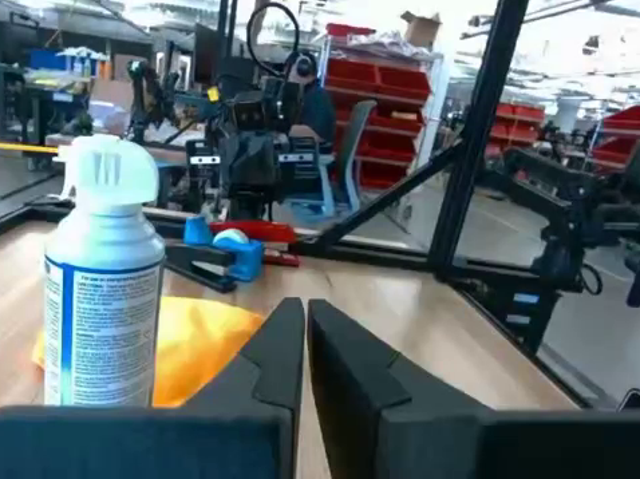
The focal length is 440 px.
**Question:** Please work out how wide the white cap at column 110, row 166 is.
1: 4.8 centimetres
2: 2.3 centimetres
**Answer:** 1

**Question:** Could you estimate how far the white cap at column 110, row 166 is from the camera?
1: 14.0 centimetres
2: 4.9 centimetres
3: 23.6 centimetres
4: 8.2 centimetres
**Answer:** 3

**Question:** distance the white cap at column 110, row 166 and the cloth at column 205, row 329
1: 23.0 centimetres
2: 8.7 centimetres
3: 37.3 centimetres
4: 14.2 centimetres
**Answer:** 1

